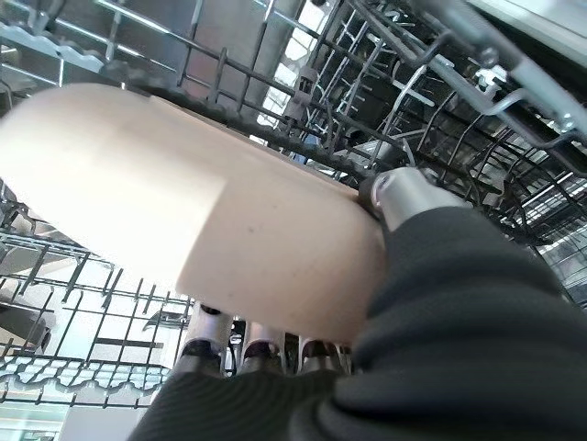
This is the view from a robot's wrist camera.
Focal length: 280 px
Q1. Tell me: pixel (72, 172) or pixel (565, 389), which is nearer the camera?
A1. pixel (565, 389)

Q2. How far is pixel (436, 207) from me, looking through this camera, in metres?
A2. 0.067 metres

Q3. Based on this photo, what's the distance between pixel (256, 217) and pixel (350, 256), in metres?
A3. 0.031 metres

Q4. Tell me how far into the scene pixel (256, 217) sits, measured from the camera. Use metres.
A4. 0.080 metres

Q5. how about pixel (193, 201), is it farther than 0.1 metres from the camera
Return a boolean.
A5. false

